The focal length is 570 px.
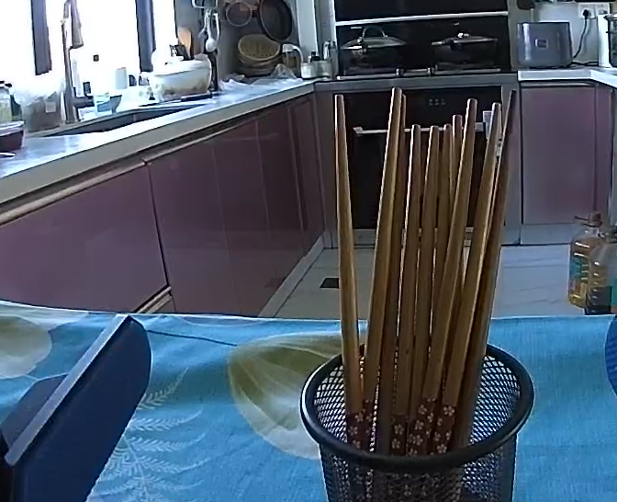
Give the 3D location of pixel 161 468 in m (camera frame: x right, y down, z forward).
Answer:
(-0.089, 0.130, 0.311)

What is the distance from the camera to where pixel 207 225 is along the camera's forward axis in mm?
1532

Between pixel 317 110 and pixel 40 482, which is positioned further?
pixel 317 110

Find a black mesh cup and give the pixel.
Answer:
[420,474]

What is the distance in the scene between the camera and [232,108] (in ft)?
5.405

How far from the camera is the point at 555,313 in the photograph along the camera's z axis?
71.37 inches

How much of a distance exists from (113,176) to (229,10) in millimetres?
1862

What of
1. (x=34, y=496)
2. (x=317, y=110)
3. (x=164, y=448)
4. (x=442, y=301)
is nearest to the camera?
(x=34, y=496)

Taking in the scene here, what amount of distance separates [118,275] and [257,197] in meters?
0.859

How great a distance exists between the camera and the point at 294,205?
2.313 metres

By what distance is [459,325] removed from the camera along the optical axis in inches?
8.94

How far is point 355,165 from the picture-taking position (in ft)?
8.160

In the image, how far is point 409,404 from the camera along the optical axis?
0.229 meters

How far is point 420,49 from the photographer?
8.043ft

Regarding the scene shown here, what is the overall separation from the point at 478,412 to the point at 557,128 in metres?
2.271

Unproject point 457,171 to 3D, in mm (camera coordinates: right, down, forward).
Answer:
(69, -36, 252)

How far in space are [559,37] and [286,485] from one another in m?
2.390

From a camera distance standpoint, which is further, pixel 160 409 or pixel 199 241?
pixel 199 241
